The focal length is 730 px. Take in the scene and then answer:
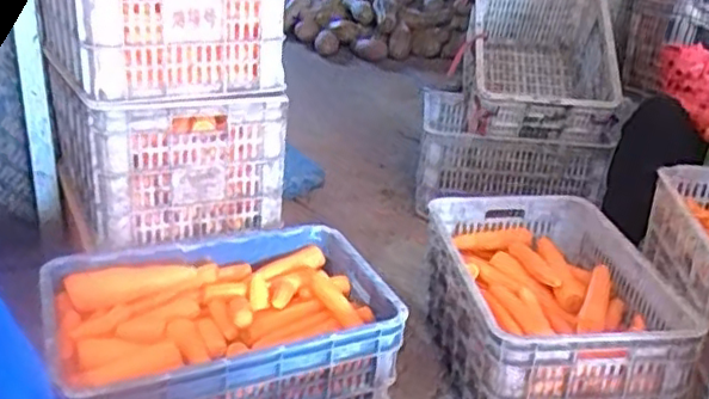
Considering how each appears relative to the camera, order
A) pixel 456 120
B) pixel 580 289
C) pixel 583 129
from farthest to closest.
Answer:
pixel 456 120 > pixel 583 129 > pixel 580 289

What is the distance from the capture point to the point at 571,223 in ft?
5.140

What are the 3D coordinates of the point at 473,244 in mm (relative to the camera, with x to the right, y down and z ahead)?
(251, 95, 1541)

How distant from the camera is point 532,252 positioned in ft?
4.713

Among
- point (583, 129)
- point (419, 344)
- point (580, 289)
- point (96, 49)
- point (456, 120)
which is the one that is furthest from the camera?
point (456, 120)

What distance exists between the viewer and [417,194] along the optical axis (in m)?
2.084

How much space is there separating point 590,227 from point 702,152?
1.060ft

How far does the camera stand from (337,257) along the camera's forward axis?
1.373 meters

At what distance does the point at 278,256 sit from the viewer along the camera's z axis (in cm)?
135.5

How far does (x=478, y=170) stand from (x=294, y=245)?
0.785 m

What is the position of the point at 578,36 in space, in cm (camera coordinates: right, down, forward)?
(66.5, -48.4, 216.5)

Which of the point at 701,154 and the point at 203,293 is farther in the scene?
the point at 701,154

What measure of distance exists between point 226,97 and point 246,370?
19.37 inches

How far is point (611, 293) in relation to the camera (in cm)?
140.5

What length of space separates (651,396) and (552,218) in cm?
48.5

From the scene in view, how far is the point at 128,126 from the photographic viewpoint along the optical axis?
3.979 ft

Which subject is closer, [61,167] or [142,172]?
[142,172]

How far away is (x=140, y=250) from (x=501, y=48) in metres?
1.483

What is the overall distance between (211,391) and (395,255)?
91.9cm

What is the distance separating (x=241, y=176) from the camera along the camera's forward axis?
1.339m

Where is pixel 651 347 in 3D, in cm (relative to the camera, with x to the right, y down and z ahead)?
(46.5, 23.1, 114.2)

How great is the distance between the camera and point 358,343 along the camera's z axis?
1.120 m

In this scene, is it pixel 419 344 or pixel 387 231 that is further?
pixel 387 231
